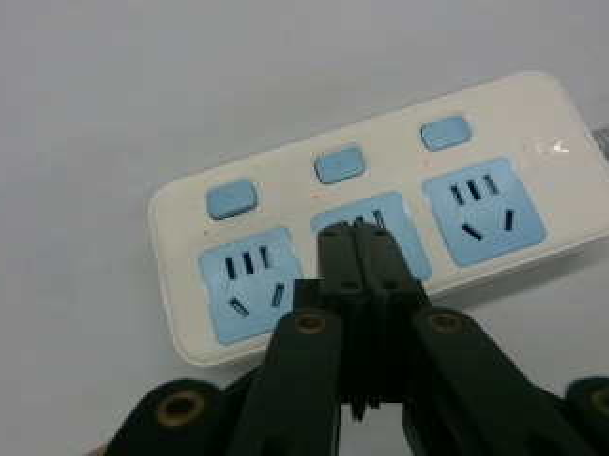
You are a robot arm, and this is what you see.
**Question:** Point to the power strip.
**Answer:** (493, 160)

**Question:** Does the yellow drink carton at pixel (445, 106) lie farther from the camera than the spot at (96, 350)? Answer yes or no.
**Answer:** I can't answer that: there isn't a yellow drink carton in the photo.

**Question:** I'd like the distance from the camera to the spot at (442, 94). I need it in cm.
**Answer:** 19.3 cm from the camera.

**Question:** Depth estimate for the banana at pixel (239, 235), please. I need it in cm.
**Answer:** I don't see the banana anywhere in the frame.

